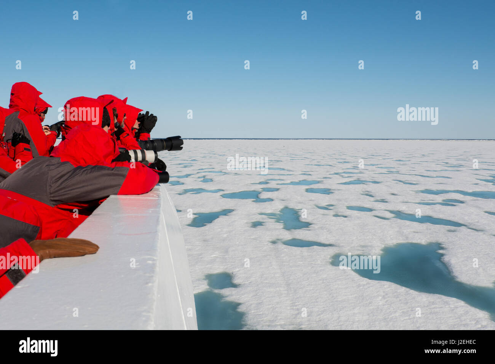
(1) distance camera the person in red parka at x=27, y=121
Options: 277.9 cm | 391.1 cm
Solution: 277.9 cm
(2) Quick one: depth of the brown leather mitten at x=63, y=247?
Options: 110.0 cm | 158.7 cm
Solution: 110.0 cm
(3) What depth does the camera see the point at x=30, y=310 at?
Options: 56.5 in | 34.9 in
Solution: 34.9 in
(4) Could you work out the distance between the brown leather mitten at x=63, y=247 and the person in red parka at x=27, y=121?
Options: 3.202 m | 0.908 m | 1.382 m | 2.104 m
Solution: 2.104 m
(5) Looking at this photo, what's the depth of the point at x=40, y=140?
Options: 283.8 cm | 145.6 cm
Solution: 283.8 cm
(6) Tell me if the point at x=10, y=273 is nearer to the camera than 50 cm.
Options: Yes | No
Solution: No
